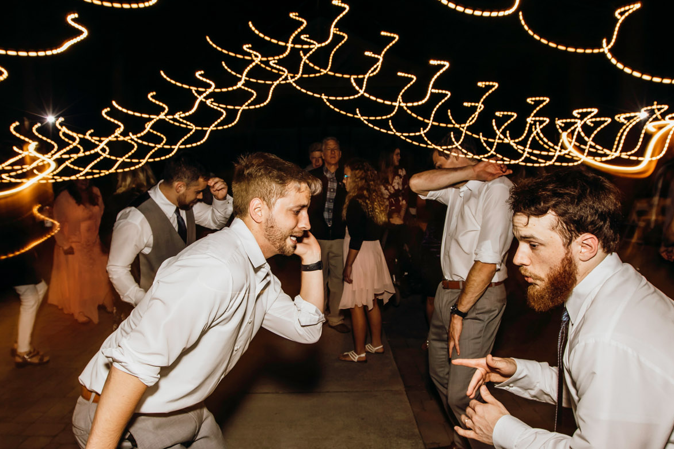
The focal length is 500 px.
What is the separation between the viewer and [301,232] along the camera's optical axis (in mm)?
2130

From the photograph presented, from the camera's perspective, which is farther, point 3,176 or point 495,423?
point 3,176

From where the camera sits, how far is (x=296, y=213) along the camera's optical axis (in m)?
2.06

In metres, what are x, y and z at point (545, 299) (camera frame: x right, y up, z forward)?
(0.70, -0.26, 1.69)

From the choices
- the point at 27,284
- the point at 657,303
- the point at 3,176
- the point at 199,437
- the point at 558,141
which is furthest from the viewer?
the point at 558,141

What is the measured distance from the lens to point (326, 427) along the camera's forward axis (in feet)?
12.4

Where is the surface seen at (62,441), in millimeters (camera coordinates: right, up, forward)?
(-2048, -1621, 3619)

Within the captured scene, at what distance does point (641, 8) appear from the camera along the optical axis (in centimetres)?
1039

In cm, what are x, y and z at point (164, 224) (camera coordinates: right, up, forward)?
(-128, -1, 370)

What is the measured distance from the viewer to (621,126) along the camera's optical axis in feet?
37.3

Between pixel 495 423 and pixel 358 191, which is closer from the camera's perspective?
pixel 495 423

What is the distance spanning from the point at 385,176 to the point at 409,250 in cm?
117

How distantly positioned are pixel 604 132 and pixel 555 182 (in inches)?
486

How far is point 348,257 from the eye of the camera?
17.7ft

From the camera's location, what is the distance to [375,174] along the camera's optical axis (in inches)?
217

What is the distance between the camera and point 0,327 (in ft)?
20.9

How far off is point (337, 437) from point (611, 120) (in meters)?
10.5

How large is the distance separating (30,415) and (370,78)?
14362 mm

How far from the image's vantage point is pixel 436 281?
4.93 metres

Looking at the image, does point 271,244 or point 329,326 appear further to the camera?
point 329,326

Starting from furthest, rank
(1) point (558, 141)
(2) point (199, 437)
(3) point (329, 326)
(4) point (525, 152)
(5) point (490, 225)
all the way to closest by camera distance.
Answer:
(1) point (558, 141) → (4) point (525, 152) → (3) point (329, 326) → (5) point (490, 225) → (2) point (199, 437)

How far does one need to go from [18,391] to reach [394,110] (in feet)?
48.4

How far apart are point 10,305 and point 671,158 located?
28.9 ft
